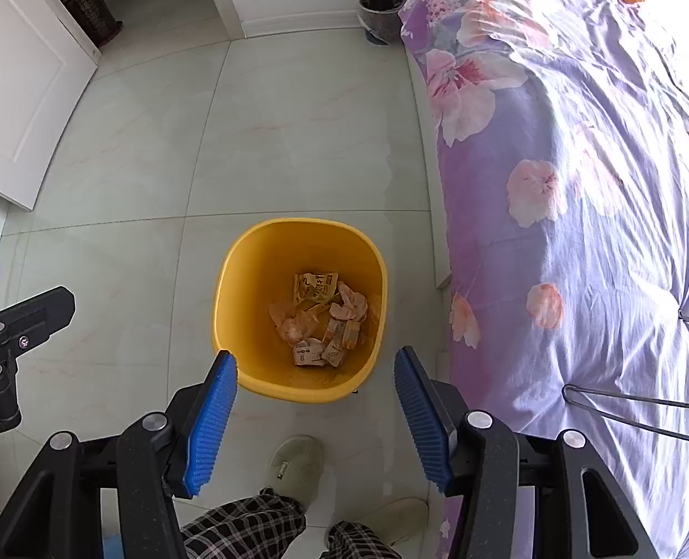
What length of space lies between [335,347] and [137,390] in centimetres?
58.1

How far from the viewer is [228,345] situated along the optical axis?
416 millimetres

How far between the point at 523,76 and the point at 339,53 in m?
0.856

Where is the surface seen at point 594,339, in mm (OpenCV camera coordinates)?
(255, 62, 272)

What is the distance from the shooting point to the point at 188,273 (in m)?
0.810

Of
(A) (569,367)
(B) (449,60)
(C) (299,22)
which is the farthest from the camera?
(C) (299,22)

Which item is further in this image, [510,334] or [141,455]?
[510,334]

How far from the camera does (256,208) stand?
0.844 metres

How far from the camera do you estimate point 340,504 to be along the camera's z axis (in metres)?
0.664

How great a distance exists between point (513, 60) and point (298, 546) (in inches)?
40.87

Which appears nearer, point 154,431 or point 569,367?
point 154,431

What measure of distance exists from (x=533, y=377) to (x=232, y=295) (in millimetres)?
379

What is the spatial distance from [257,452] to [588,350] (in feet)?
2.300

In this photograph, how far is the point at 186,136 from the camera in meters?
0.918

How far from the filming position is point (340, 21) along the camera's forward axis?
3.223ft

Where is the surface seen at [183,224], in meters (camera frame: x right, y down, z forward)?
(-0.436, -0.149, 0.844)

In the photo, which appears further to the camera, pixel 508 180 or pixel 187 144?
pixel 187 144

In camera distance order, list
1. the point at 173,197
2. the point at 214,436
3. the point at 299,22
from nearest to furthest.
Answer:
the point at 214,436
the point at 173,197
the point at 299,22

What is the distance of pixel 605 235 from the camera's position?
285mm

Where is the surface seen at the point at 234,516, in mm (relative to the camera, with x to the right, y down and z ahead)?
(-172, 392, 436)

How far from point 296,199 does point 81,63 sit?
135.4cm

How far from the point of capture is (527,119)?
1.054 feet

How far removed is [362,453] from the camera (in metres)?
0.694
